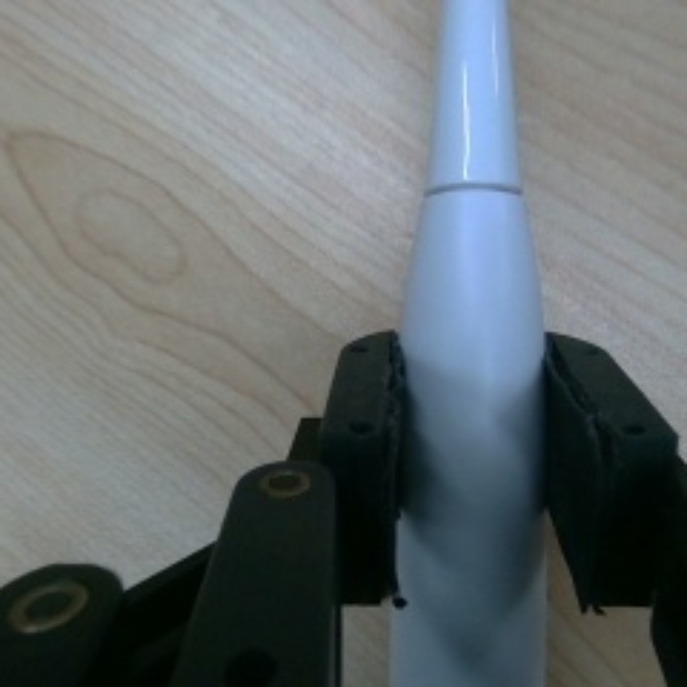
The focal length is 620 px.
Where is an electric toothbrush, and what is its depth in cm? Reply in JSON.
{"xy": [470, 330], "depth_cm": 8.7}
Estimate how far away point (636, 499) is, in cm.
7.2
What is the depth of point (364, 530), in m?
0.075
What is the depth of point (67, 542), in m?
0.121
